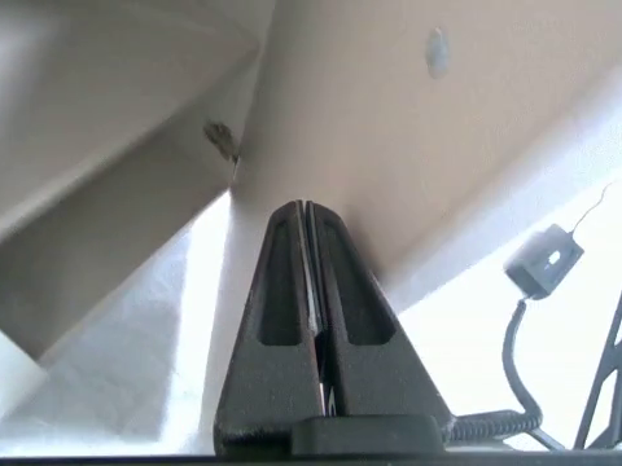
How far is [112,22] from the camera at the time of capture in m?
0.43

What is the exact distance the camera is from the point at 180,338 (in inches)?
27.92

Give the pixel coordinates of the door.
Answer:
(404, 117)

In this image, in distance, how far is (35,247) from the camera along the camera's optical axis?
537 mm

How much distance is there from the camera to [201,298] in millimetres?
755

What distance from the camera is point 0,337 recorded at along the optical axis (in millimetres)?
366

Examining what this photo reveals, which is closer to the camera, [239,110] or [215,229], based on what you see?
[239,110]

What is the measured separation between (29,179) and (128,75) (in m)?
0.15

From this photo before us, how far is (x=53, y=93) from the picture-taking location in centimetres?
36.6

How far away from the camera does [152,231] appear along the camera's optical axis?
623 mm

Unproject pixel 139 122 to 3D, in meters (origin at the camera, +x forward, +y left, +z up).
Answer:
(0.385, 0.163, 0.105)

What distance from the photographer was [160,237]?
625mm

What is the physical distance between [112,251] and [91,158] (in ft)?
0.89

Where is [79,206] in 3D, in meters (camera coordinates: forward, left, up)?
(0.587, 0.340, 0.039)

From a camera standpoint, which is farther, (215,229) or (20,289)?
(215,229)

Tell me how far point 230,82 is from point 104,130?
22.4cm

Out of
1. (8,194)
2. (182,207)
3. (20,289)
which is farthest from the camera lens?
(182,207)

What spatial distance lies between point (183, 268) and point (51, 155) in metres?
0.45
